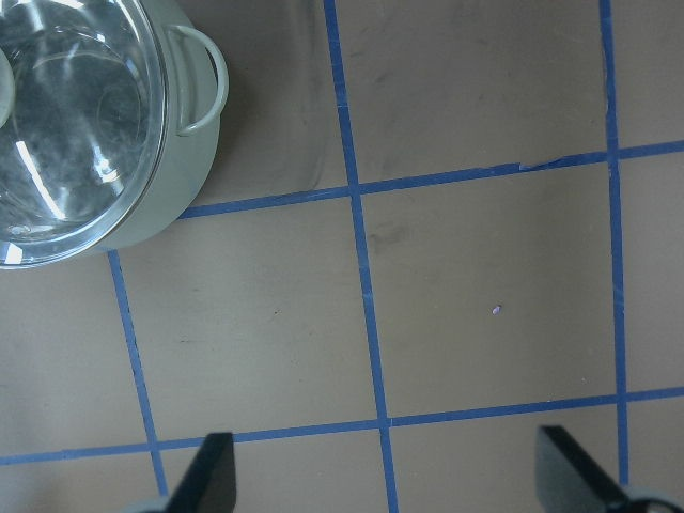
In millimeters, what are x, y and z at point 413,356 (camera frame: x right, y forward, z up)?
(64, 491, -103)

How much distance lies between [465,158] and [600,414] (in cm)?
28.9

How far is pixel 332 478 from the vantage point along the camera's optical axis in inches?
20.46

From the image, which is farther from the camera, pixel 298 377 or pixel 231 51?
pixel 298 377

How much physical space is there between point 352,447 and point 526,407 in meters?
0.181

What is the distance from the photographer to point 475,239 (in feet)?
1.531

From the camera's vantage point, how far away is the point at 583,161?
449 mm

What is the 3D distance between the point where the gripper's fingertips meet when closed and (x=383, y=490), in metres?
0.407

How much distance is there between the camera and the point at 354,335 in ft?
1.607

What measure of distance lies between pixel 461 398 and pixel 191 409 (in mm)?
277

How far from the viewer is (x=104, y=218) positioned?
34.8 centimetres

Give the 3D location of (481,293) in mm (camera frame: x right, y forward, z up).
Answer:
(128, 476, -39)

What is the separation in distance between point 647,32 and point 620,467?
418mm

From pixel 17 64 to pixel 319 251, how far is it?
29.5 cm

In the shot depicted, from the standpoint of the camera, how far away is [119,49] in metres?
0.398

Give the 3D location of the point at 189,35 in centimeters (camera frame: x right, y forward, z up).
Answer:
(-10.6, 33.0, 14.6)

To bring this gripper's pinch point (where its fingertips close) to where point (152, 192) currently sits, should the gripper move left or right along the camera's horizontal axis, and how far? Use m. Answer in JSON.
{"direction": "left", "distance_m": 0.149}

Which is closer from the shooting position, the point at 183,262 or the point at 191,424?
the point at 183,262

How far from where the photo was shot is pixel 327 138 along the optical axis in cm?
45.6

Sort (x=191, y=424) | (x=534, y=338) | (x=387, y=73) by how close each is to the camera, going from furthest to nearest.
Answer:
(x=191, y=424), (x=534, y=338), (x=387, y=73)

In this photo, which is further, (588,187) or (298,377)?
(298,377)

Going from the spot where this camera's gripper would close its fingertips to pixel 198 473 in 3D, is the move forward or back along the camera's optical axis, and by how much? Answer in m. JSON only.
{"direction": "back", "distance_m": 0.040}

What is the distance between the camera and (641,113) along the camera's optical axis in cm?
43.9

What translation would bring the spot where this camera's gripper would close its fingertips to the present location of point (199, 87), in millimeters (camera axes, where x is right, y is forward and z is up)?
(-119, 198, 180)

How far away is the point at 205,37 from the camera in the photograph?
32.7 cm

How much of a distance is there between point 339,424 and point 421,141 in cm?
29.5

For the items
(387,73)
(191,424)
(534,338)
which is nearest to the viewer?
(387,73)
